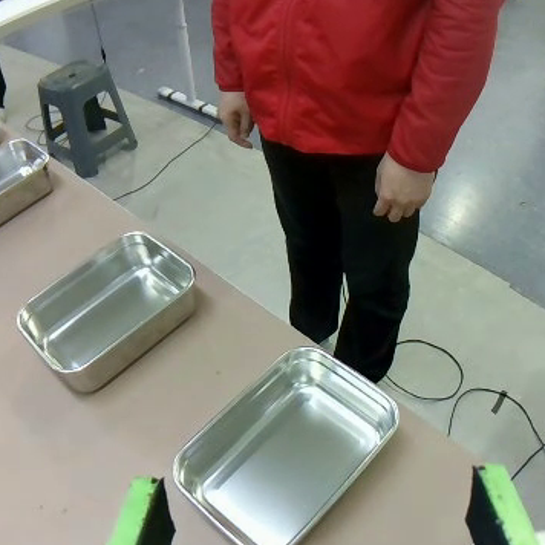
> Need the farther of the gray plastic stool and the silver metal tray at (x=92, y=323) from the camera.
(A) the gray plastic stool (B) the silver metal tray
(A) the gray plastic stool
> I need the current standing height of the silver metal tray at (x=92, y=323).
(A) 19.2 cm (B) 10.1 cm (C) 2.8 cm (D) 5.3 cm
(D) 5.3 cm
